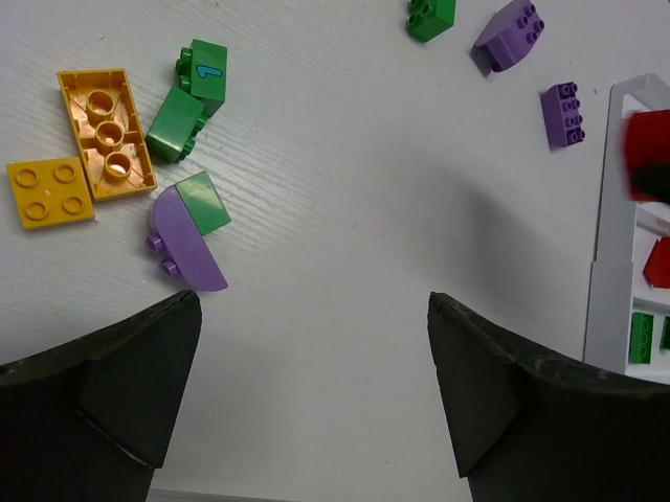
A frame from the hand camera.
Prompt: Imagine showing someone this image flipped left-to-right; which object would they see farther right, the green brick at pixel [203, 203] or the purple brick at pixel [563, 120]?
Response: the green brick

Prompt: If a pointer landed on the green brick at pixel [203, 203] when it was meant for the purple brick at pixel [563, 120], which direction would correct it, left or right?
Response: right

